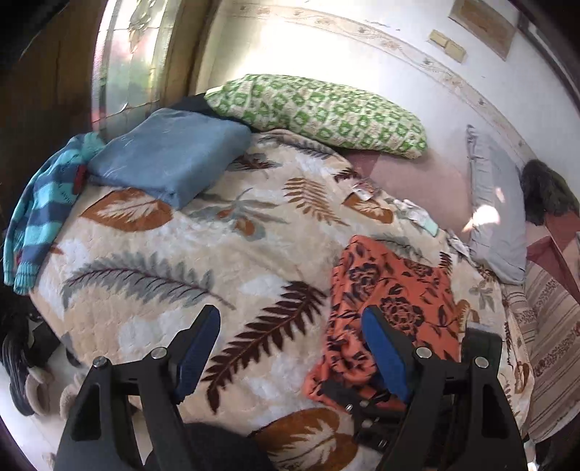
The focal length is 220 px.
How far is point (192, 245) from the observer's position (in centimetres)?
28.9

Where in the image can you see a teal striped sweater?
[40, 225]

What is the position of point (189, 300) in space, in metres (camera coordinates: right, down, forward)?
(-0.117, 0.060, 0.239)

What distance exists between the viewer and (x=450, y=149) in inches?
28.76

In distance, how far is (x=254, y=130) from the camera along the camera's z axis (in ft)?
1.861

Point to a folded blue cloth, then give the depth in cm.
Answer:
(170, 156), 33.4 cm

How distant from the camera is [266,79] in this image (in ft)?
1.598

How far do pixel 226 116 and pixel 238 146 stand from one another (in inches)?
5.37

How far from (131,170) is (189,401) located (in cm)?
35.7

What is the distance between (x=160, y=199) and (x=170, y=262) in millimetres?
124

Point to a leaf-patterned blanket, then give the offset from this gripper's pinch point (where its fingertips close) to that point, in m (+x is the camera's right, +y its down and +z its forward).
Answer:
[181, 254], offset (-0.144, -0.028, 0.144)

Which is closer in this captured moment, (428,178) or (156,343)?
(156,343)

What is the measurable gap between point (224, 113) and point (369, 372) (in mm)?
627

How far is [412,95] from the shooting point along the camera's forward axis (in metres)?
0.660

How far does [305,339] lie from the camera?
25.7 centimetres

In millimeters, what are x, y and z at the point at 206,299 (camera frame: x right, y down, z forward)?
(-98, 59, 248)

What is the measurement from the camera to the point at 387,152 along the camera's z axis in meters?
0.586

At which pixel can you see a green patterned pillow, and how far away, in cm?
[319,112], 52.4 cm

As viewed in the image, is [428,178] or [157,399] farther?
[428,178]

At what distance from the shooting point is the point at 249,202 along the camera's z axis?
0.399 m

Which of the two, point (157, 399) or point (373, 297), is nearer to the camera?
point (157, 399)

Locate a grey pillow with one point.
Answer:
(497, 217)
